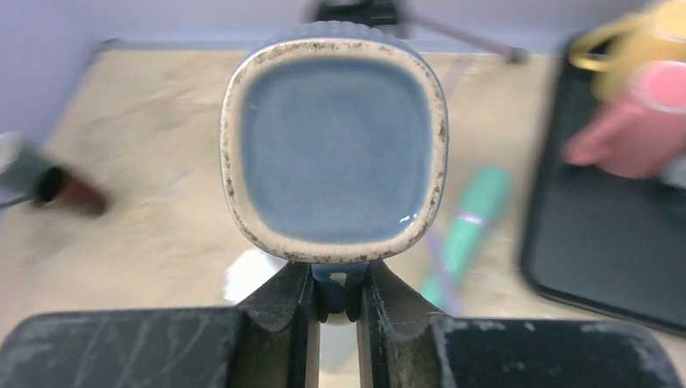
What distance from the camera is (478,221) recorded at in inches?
15.69

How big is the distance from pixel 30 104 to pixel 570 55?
948mm

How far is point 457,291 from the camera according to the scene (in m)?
0.409

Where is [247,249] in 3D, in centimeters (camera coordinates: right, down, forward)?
(-12.7, 7.5, 50.4)

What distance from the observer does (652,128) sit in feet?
1.111

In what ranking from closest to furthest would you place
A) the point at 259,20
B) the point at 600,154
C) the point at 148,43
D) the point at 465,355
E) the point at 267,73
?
1. the point at 465,355
2. the point at 267,73
3. the point at 600,154
4. the point at 259,20
5. the point at 148,43

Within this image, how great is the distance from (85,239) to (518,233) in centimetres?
63.4

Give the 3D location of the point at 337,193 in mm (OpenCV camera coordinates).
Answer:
(-1, 0, 75)

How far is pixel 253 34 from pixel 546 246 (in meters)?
0.573

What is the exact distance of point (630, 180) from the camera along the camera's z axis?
1.332 ft

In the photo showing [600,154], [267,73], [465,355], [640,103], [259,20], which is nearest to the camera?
[465,355]

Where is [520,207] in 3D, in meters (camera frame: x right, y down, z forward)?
(0.203, 0.015, 0.428)

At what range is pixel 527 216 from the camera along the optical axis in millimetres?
419

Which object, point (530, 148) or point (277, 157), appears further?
point (530, 148)

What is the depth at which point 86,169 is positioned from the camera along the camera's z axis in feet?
2.174

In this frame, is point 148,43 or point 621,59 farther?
point 148,43

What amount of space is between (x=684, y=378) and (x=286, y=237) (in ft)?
1.410

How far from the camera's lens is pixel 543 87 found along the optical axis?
1.580ft

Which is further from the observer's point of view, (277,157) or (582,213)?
(582,213)

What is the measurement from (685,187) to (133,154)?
0.760 m

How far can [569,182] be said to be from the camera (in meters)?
0.422

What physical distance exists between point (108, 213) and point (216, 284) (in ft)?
0.832

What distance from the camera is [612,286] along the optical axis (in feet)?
1.211
